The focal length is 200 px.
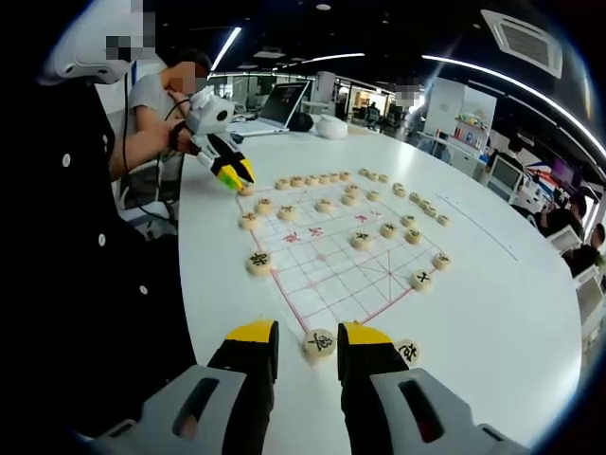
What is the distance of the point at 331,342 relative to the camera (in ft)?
0.471

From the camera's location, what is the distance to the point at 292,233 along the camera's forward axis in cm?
26.6

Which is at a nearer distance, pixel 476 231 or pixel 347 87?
pixel 476 231

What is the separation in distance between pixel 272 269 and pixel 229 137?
0.280 m

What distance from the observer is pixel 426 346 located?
147mm

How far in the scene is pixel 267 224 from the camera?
0.276 meters

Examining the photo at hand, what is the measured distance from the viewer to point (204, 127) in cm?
27.5

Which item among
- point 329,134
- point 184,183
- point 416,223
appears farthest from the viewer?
point 329,134

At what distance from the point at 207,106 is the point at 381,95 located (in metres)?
6.389

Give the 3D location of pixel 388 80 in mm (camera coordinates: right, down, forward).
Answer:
(2360, -4359, 4302)

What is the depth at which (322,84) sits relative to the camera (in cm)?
487.2

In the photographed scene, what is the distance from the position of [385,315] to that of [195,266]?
214 mm

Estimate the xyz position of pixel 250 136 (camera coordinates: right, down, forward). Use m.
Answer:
(-0.226, -0.365, 0.704)

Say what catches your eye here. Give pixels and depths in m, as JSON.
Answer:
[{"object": "black character", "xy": [319, 343], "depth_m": 0.142}]

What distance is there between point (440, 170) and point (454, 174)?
3.41 inches

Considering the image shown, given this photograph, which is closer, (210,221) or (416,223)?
(210,221)

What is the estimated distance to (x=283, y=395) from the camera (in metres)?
0.112

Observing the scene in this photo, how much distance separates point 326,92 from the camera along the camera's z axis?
4.997 meters
